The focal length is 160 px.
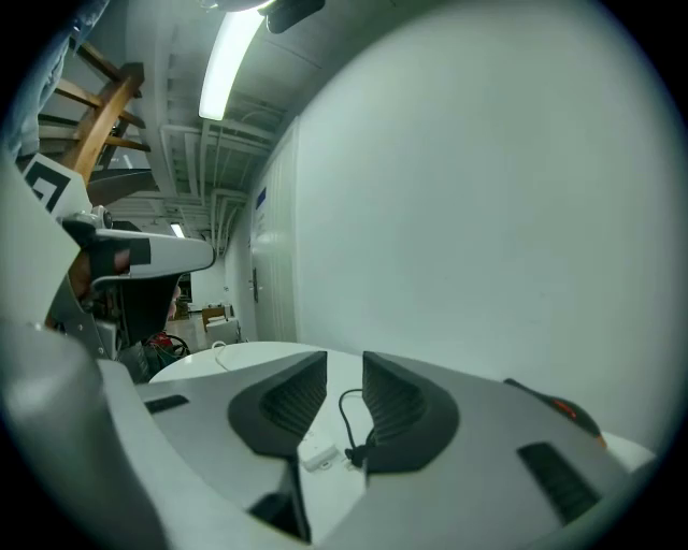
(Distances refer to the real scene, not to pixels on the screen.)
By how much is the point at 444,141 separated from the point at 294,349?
771 millimetres

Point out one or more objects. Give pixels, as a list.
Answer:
- power strip (315, 458)
- plug (355, 456)

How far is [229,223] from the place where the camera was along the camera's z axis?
247.1 centimetres

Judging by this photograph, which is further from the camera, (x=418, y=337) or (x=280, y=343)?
(x=280, y=343)

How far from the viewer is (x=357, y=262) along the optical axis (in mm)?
504

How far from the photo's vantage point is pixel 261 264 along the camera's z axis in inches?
48.16

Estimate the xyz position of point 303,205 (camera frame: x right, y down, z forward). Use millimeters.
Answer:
(-197, -327, 730)

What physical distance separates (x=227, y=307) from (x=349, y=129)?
4.016 m

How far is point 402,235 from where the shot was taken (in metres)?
0.391

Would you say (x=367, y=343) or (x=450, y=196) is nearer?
(x=450, y=196)

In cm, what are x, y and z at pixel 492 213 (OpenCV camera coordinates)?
(28.6, -11.9, 24.2)

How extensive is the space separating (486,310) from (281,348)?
0.633m

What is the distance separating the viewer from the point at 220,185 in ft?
5.571

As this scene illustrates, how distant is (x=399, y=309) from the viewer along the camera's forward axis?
1.329 feet

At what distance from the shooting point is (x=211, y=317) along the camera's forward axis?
9.758 feet

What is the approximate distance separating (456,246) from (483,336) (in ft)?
0.636

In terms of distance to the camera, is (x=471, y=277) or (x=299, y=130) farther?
(x=299, y=130)

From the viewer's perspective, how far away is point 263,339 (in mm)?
1322
